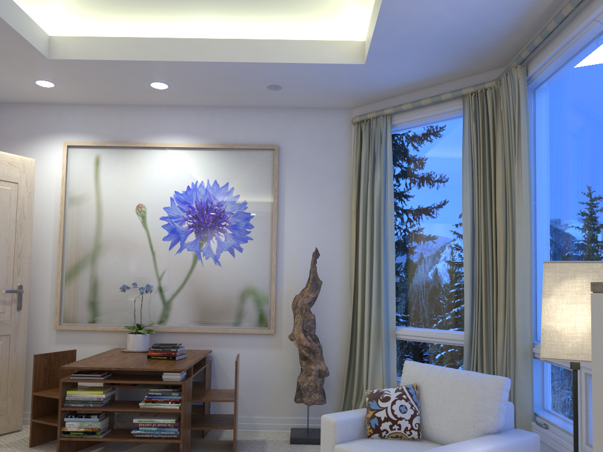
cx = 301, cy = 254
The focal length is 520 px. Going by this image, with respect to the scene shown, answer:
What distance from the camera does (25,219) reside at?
12.7 ft

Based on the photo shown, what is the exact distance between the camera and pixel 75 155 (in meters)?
4.08

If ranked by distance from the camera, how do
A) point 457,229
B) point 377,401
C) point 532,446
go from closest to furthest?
point 532,446
point 377,401
point 457,229

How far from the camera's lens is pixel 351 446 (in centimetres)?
248

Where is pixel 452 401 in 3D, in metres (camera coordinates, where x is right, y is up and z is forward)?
(0.72, -0.71, 2.50)

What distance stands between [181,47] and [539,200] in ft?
7.69

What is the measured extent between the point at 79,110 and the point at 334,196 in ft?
6.98

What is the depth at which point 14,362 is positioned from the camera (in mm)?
3781

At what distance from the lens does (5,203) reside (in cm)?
374

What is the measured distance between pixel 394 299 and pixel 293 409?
1147 mm

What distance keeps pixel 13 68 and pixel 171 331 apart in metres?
2.10

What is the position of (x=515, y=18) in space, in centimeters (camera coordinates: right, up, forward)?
(110, 121, 268)

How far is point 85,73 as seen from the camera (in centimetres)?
351

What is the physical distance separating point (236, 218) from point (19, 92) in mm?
1847

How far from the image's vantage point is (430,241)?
3.64 metres

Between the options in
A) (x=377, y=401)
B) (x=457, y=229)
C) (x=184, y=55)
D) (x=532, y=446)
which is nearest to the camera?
(x=532, y=446)

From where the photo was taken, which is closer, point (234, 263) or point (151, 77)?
point (151, 77)

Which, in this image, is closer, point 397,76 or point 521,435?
point 521,435

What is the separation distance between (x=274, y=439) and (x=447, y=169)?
2264 mm

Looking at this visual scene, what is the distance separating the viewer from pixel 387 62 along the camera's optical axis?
323 cm

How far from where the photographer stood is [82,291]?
402 centimetres

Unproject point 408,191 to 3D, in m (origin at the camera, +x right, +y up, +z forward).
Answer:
(0.78, 0.45, 3.79)

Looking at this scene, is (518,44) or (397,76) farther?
(397,76)
